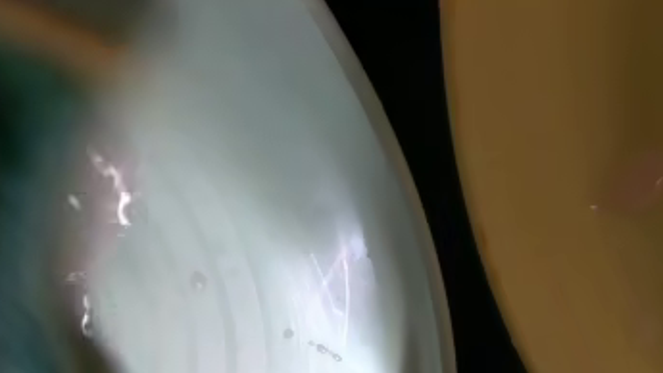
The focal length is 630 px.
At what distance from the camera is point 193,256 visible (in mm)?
106

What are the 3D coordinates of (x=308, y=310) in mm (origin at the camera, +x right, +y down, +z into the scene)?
(-3, 20, 99)

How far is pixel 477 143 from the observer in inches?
2.84

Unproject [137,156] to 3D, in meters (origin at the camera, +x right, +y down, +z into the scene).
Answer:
(-0.030, -0.004, 0.103)

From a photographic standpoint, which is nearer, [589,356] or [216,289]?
[589,356]

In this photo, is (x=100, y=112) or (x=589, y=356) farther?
(x=100, y=112)

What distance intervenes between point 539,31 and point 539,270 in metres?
0.028

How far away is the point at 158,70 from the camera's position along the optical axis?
0.096m

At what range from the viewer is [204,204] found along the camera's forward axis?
10.2 cm

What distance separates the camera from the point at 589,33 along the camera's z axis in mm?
69

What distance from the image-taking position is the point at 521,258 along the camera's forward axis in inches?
2.91

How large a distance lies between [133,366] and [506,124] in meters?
0.082

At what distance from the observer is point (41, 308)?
0.117 m

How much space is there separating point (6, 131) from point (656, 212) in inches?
3.85

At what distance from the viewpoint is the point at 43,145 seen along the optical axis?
107 mm

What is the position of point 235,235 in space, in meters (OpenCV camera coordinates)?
(-0.015, 0.008, 0.102)

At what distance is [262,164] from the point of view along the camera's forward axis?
0.096 m

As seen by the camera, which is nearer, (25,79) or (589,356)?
(589,356)

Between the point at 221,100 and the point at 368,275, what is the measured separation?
0.109 feet

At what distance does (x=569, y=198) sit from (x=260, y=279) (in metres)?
0.052

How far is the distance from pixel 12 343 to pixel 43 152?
0.038 meters
